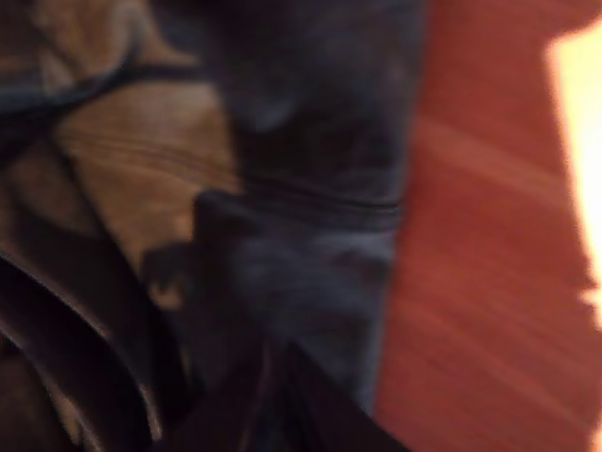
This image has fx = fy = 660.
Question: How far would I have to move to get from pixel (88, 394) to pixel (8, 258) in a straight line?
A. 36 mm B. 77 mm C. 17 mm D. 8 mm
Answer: A

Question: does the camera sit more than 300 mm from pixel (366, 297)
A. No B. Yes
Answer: A

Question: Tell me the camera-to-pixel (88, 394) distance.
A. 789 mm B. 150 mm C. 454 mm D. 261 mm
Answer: B

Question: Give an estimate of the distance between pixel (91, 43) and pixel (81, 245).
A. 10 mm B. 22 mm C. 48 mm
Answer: C

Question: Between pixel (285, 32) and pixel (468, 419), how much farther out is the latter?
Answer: 24 mm

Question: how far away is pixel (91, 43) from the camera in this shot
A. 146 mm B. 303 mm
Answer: A

